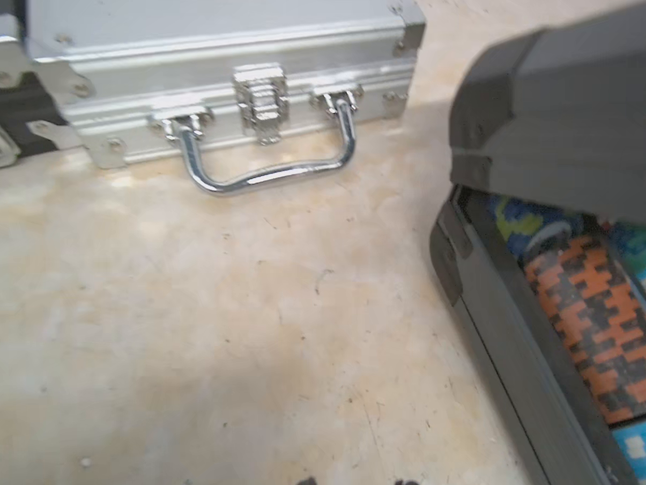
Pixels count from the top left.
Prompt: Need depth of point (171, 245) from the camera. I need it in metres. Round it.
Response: 0.20 metres

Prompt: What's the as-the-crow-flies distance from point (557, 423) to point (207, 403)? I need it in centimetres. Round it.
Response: 15 centimetres

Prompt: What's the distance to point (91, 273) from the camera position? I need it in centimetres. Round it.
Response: 19 centimetres

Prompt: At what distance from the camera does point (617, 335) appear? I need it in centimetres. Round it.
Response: 12 centimetres

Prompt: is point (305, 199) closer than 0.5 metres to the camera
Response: yes

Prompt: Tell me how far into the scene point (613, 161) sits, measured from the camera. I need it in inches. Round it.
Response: 4 inches

